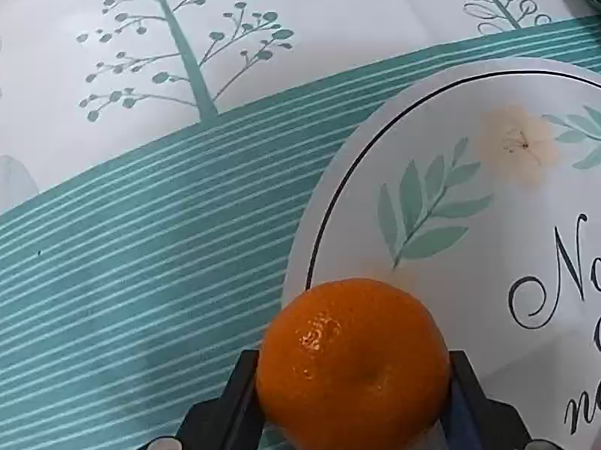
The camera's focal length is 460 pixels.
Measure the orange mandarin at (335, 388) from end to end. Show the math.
Physical size ≈ 4.3 cm
Endpoints: (287, 437), (421, 303)
Size in the image = √((421 − 287)² + (437 − 303)²) = 190 px
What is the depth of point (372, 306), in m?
0.098
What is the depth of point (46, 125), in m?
0.143
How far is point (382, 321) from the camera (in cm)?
9.7
